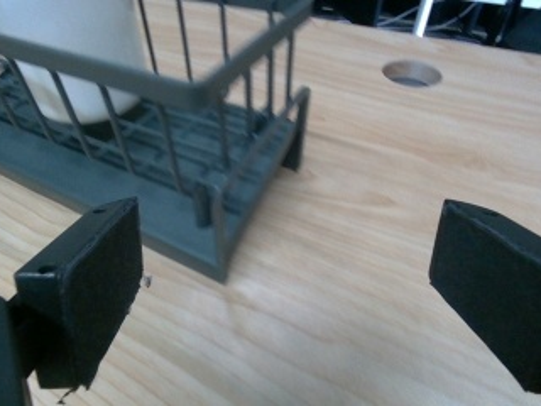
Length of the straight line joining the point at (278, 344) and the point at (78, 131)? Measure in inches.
Looks like 5.6 inches.

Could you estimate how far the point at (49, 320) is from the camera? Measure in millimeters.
Estimated at 62 millimeters.

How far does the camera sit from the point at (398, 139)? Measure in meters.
Approximately 0.259 meters.

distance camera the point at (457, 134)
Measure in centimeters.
Roughly 26.4 centimeters.

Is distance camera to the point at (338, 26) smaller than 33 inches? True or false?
True.

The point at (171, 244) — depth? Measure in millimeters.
Around 176 millimeters.

